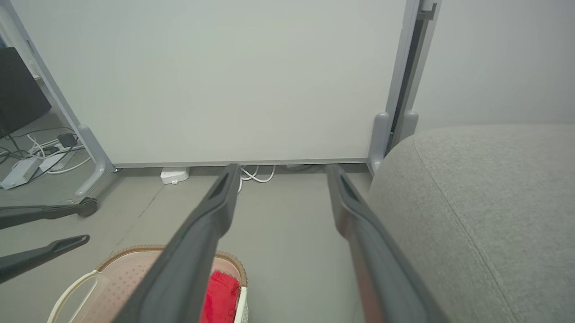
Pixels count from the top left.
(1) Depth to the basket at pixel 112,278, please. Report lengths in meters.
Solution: 0.409 meters
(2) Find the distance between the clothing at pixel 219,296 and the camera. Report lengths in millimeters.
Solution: 394 millimeters
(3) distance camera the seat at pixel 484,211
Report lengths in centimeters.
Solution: 20.5 centimeters
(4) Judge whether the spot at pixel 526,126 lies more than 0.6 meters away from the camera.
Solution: nope
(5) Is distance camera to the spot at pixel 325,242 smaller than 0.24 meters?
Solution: nope
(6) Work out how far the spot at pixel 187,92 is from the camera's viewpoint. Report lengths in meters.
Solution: 0.615 meters
